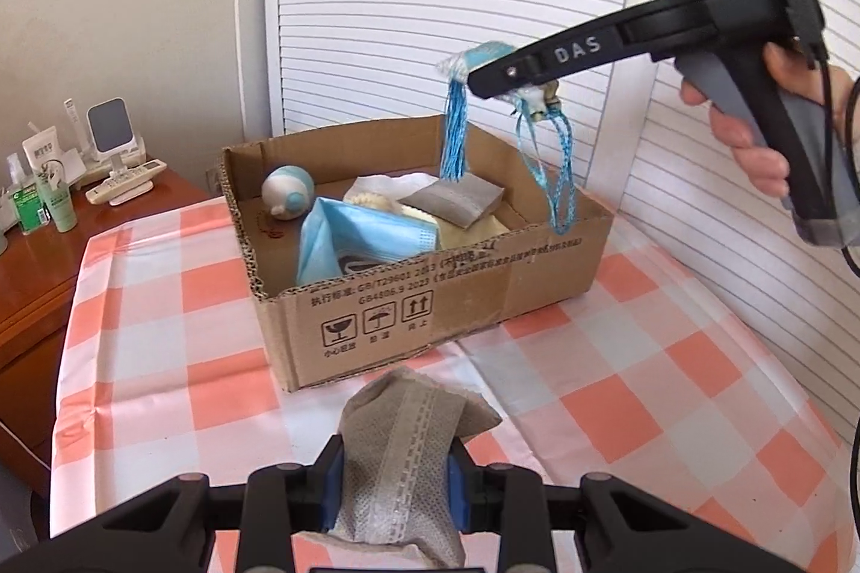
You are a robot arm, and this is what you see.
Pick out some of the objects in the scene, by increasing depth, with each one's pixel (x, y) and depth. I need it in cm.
- cardboard box: [344, 326]; 24.2 cm
- blue face mask: [337, 237]; 30.7 cm
- blue and white ball: [287, 193]; 34.5 cm
- green bottle: [52, 187]; 44.8 cm
- white remote control: [113, 187]; 52.9 cm

